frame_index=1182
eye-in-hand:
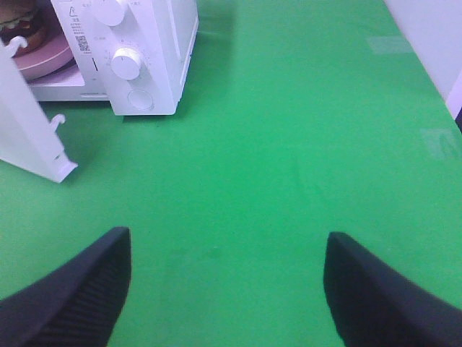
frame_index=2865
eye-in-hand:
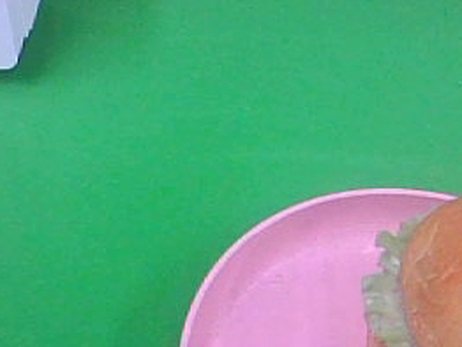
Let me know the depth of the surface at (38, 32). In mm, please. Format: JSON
{"value_mm": 554}
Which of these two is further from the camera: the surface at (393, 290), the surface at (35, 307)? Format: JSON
{"value": "surface at (35, 307)"}
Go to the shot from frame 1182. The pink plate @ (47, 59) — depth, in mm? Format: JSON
{"value_mm": 534}
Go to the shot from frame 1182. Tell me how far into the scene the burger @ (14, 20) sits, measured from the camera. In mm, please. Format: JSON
{"value_mm": 533}
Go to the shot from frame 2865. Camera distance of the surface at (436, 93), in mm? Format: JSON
{"value_mm": 521}
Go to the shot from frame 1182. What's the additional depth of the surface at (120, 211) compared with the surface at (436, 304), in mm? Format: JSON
{"value_mm": 355}
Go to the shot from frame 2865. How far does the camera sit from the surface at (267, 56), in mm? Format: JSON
{"value_mm": 542}
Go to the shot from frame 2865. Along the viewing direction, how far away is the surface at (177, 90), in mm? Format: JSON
{"value_mm": 519}
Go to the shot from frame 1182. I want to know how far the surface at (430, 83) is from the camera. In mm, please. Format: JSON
{"value_mm": 558}
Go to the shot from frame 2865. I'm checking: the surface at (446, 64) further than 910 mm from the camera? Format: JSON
{"value": false}
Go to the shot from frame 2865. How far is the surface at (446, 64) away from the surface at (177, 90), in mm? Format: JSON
{"value_mm": 162}
